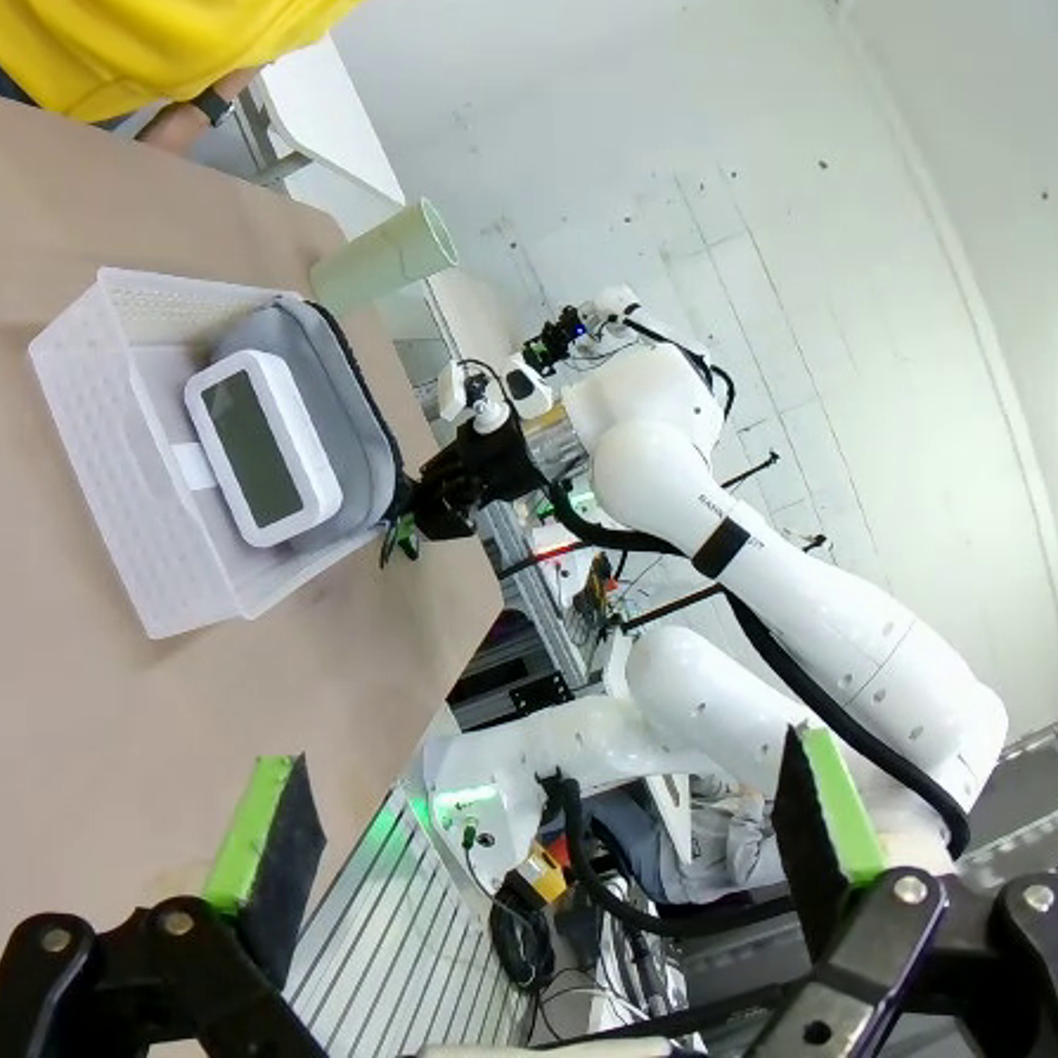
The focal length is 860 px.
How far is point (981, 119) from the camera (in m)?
2.405
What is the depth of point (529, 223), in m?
3.457
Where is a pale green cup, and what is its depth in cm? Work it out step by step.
Pixel: (410, 247)
Opposite edges: (365, 232), (395, 291)
Span in the image = sqrt((395 - 365)**2 + (291 - 232)**2) = 66 px
Physical span ~ 7.7 cm
Depth = focal length * physical span / span in the image = 860 * 7.7 / 66 = 100.3 cm
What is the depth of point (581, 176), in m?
3.362
